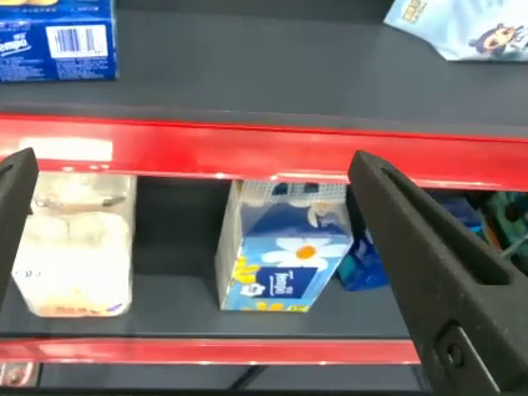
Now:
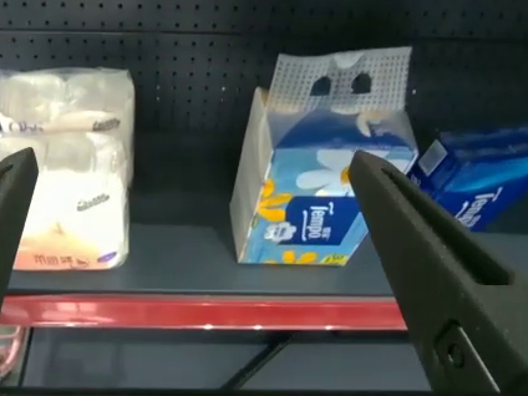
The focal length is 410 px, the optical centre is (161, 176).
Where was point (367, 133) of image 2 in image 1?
[315, 224]
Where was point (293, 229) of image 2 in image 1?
[262, 288]
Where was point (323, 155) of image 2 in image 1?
[281, 241]
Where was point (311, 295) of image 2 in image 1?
[279, 337]
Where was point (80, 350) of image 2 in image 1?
[87, 370]
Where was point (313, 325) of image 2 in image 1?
[282, 360]
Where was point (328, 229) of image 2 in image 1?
[290, 288]
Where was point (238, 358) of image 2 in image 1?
[225, 377]
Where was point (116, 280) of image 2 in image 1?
[121, 326]
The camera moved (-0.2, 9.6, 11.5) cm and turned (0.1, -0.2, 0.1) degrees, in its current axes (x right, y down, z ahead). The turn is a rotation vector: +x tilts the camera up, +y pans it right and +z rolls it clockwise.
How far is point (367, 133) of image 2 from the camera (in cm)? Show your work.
Match in image 1: (315, 224)
Lens distortion: small
Corrected for the turn = (315, 224) rotated by (-0.1, 0.2, -0.1) degrees = (317, 225)
Disparity in y = 225 - 133 = 92 px
Pixels from centre = 225 - 176 = 49 px
Depth = (focal length * move down - pixels from centre * move ahead) / disparity = (410 * 9.6 - 49 * 11.5) / 92 = (3936 - 563.5) / 92 = 3372.5 / 92 = 36.7 cm
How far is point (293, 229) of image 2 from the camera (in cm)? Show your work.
Match in image 1: (262, 288)
Lens distortion: small
Corrected for the turn = (262, 288) rotated by (-0.1, 0.2, -0.1) degrees = (264, 289)
Disparity in y = 289 - 229 = 60 px
Pixels from centre = 289 - 176 = 113 px
Depth = (focal length * move down - pixels from centre * move ahead) / disparity = (410 * 9.6 - 113 * 11.5) / 60 = (3936 - 1299.5) / 60 = 2636.5 / 60 = 43.9 cm
